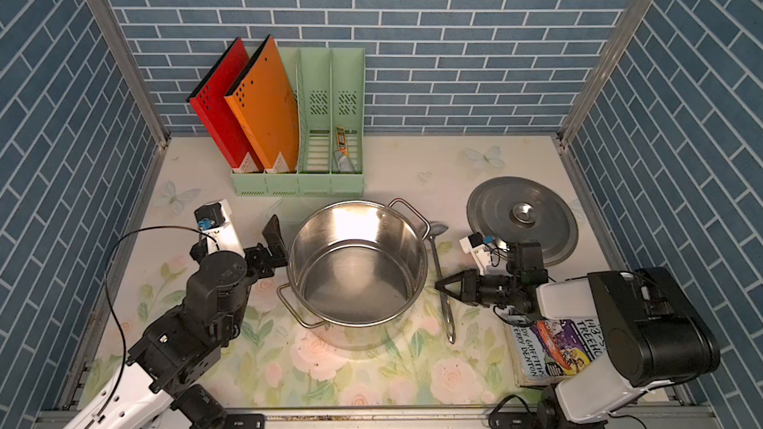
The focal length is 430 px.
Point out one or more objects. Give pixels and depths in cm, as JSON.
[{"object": "orange folder", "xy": [263, 100], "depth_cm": 90.9}, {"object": "red folder", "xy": [209, 97], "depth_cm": 90.6}, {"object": "small item in organizer", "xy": [345, 162], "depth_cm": 114.7}, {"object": "green file organizer", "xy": [331, 86], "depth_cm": 112.5}]
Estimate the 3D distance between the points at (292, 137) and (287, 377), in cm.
57.3
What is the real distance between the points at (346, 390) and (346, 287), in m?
0.209
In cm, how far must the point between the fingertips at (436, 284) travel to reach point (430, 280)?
3.0
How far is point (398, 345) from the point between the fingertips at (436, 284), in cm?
15.1
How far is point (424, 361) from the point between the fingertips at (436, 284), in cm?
15.6
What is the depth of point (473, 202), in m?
1.083
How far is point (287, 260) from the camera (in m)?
0.659
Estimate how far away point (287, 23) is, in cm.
99.5
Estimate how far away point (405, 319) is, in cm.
85.6
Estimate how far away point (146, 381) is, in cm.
48.2
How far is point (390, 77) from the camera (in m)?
1.112
